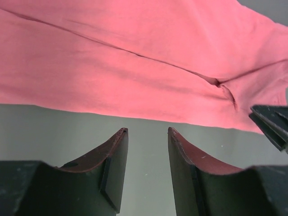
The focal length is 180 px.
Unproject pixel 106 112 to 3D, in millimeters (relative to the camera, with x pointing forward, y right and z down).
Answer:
(268, -62, 7)

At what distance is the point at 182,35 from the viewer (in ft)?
0.95

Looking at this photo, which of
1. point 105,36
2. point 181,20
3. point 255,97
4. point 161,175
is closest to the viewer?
point 105,36

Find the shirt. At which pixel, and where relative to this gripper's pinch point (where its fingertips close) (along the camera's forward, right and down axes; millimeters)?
(135,67), offset (122, -17, -81)

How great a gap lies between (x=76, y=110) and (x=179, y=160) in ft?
0.66

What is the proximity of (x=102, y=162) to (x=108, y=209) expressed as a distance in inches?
0.89

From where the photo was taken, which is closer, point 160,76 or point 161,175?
point 160,76

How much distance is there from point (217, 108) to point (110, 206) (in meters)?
0.32

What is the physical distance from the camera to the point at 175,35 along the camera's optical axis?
0.29 meters

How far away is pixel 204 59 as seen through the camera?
32.0cm

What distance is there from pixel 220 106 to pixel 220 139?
3.43 inches

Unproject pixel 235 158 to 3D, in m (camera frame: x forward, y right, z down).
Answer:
(0.447, 0.229, 0.129)

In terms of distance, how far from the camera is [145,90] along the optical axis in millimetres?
287

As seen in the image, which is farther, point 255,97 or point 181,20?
point 255,97

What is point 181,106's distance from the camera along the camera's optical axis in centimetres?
32.4

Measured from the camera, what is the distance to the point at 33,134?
237mm

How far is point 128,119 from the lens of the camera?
29.3 cm

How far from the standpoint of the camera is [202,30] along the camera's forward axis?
0.30m
